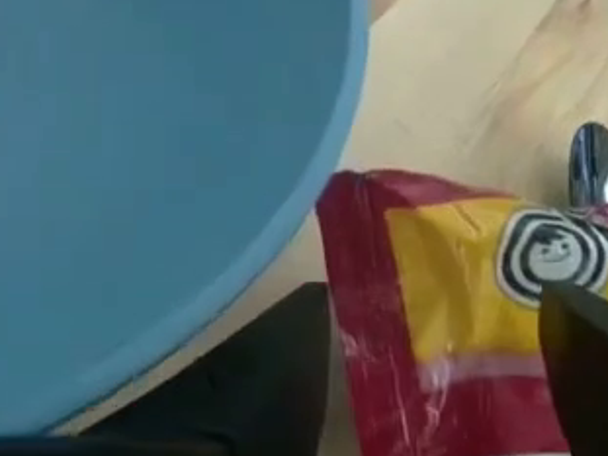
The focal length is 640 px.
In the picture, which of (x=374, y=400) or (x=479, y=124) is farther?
(x=479, y=124)

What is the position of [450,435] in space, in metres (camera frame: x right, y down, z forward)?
(0.025, 0.035, 0.107)

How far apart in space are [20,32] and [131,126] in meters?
0.03

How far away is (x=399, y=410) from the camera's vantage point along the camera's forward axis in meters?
0.11

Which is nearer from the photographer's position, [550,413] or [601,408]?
[601,408]

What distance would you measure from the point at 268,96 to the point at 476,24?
14.0 centimetres

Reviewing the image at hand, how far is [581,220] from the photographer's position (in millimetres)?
123

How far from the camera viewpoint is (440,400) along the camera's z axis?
0.354 ft

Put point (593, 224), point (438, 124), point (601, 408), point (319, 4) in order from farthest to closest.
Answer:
point (438, 124), point (593, 224), point (319, 4), point (601, 408)

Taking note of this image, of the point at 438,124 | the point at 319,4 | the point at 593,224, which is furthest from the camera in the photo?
the point at 438,124

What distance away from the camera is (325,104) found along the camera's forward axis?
95 millimetres

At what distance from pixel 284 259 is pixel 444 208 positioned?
5.5 cm

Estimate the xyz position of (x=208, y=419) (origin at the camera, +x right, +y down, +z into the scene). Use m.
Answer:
(-0.009, 0.018, 0.063)

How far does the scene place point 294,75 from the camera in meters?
0.10

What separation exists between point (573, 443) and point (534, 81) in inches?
6.49

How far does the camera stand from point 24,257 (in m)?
0.13

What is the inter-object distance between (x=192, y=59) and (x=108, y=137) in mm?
25

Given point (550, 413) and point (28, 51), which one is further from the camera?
point (28, 51)

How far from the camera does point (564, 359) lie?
92mm

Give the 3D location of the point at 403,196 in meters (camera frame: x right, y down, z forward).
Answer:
(0.018, -0.006, 0.114)

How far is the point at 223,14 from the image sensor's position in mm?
124

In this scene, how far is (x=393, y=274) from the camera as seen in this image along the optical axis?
0.370 ft

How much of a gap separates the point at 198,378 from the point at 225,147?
56 mm
